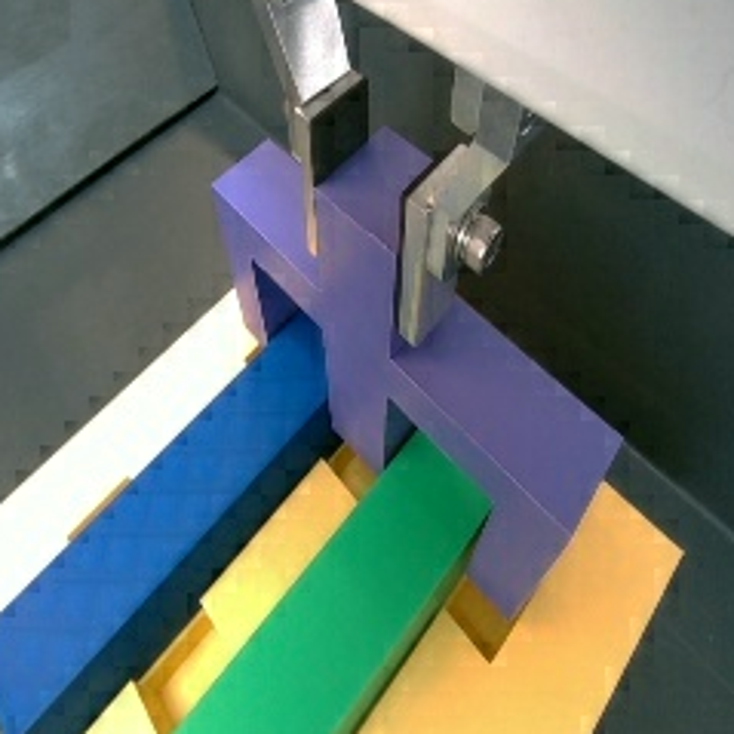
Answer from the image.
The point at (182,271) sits 35.6 centimetres from the camera.
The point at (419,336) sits 14.0 centimetres from the camera.
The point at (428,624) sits 19.4 centimetres from the camera.
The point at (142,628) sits 17.7 centimetres from the camera.
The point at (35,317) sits 34.4 centimetres from the camera.
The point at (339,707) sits 15.4 centimetres from the camera.
